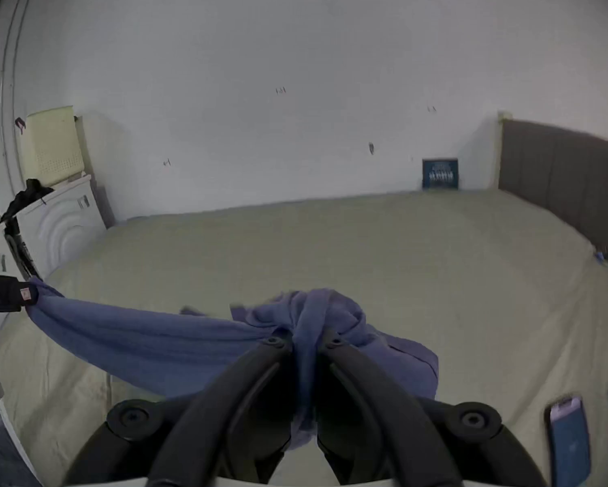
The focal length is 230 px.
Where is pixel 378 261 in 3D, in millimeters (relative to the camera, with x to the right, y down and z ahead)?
(162, 40, 487)

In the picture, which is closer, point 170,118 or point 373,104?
point 373,104

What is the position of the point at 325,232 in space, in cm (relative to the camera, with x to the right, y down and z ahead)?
(6.0, -3.2, 65.1)

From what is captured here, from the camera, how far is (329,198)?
0.999m

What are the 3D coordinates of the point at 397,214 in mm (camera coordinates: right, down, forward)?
(293, -87, 675)

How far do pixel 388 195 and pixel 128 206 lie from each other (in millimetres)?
1471

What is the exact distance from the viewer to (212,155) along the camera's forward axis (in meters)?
0.959

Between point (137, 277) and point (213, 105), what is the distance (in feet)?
2.521

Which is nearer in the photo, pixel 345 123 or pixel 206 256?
pixel 206 256

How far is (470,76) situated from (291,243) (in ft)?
3.374

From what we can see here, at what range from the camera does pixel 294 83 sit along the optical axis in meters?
0.772

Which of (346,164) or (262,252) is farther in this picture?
(346,164)

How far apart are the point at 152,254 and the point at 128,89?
3.139 feet

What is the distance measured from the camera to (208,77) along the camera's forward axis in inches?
30.65

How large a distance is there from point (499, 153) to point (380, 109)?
57.1 centimetres

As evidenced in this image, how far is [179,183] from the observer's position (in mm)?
1048

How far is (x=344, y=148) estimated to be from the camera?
883 millimetres

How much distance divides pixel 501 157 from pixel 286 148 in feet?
3.101

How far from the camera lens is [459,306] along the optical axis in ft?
1.067

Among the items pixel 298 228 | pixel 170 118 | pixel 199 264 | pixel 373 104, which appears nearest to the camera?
pixel 199 264

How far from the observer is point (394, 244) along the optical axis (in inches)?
20.92

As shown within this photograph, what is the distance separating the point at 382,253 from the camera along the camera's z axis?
0.512 m

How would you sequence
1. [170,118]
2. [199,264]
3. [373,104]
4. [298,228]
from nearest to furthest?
[199,264] → [298,228] → [373,104] → [170,118]
